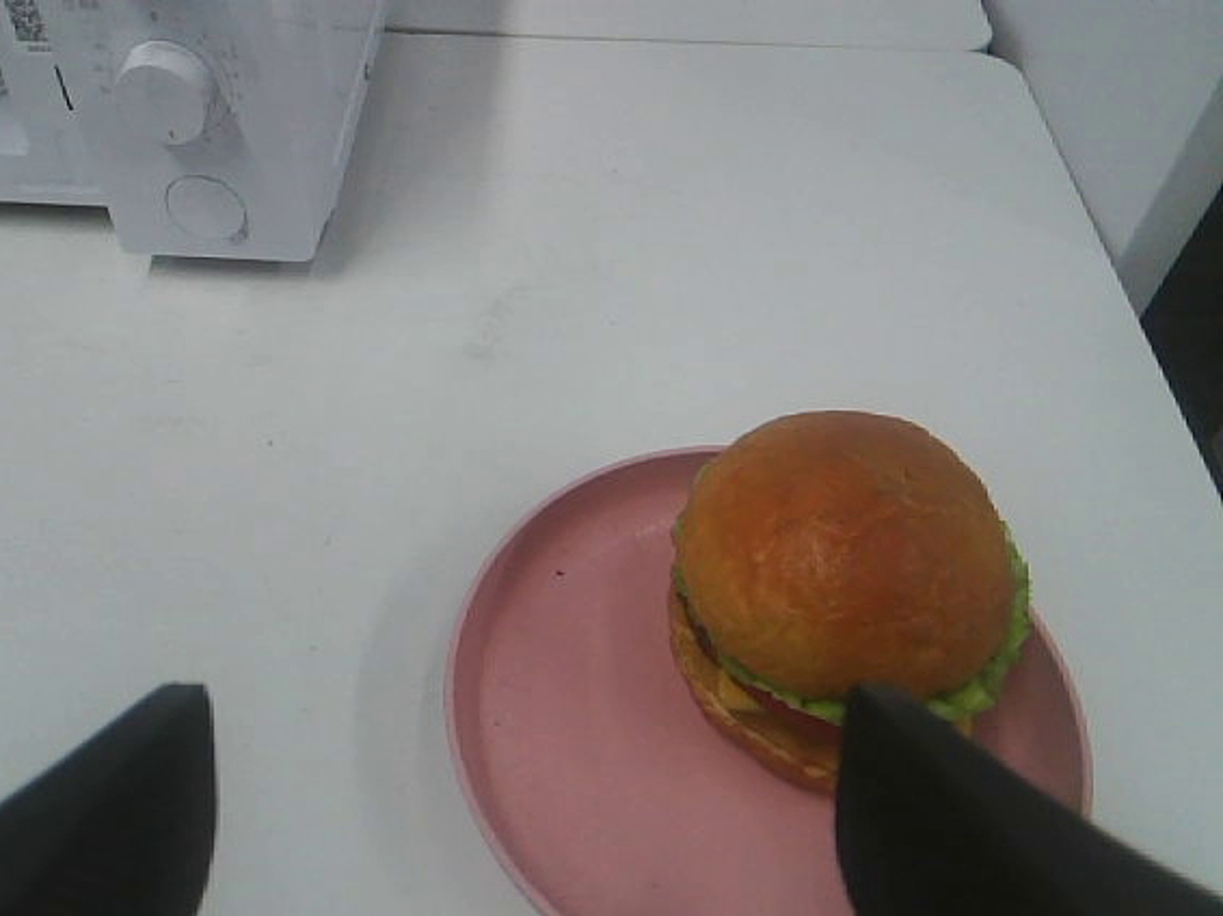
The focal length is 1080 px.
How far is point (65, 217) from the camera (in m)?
0.558
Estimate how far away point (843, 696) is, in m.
0.309
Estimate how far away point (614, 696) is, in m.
0.380
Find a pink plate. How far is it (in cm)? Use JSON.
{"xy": [575, 733], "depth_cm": 37.1}
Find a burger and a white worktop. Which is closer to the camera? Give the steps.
Burger: at (845, 590), depth ≈ 29.4 cm
White worktop: at (273, 500), depth ≈ 44.1 cm
Depths: 29.4 < 44.1
Closer: burger
